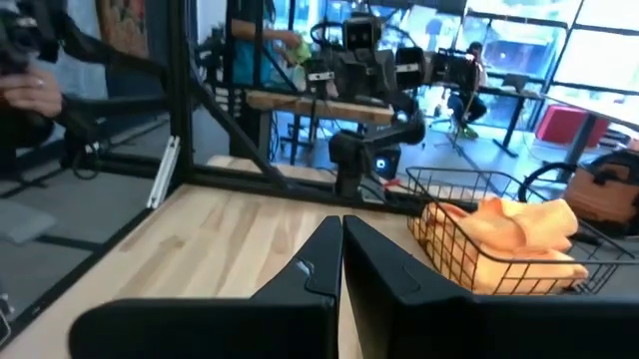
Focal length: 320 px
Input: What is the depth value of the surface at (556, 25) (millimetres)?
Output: 3910 mm
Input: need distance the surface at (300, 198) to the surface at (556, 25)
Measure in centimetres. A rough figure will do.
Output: 474 cm
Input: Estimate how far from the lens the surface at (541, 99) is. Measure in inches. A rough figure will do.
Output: 152 in
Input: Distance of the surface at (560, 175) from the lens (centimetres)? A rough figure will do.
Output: 310 cm
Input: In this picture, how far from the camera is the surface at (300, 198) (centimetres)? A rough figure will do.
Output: 71 cm
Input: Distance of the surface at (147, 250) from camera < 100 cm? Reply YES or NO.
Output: YES
